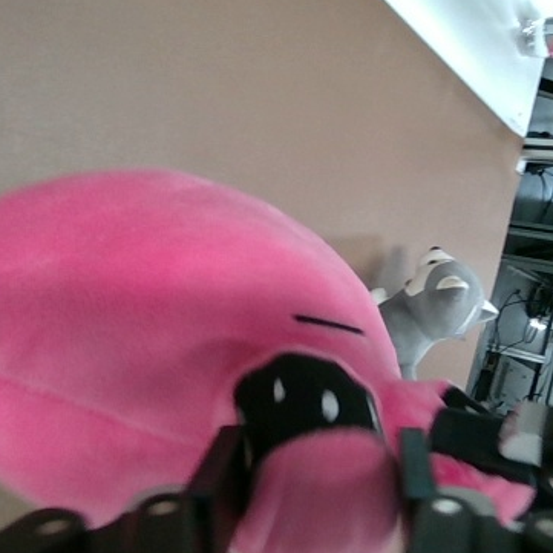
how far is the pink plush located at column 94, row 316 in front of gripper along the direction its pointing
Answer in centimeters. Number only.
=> 1.2
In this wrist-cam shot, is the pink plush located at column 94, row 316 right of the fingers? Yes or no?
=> No.
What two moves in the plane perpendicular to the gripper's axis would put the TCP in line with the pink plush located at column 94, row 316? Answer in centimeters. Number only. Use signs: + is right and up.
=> (-6.7, 4.4)
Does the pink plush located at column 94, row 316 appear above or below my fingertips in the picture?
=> Above.
